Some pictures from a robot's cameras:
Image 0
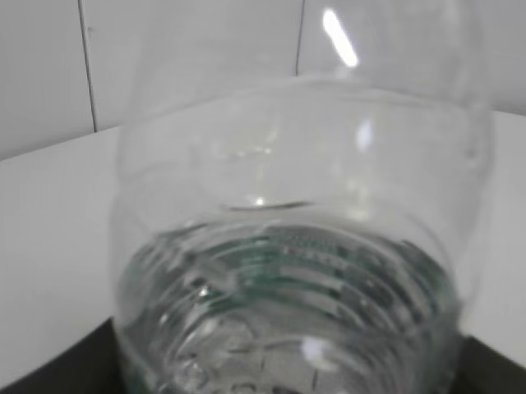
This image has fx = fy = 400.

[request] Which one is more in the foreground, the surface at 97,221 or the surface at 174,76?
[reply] Going with the surface at 97,221.
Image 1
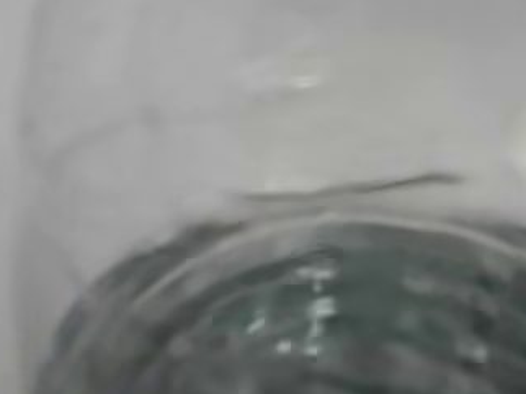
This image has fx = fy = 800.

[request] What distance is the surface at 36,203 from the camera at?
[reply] I'd say 11.2 inches.
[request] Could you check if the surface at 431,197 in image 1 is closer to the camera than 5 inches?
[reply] No.
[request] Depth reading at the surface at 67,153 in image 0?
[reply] Depth: 13.5 inches.
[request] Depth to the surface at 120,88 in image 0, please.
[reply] Roughly 16.2 inches from the viewpoint.
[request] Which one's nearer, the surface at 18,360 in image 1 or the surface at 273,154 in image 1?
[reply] That would be the surface at 18,360 in image 1.
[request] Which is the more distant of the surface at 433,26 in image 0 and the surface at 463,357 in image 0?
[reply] The surface at 433,26 in image 0, by depth.
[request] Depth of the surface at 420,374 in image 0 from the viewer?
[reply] About 3.3 inches from the camera.
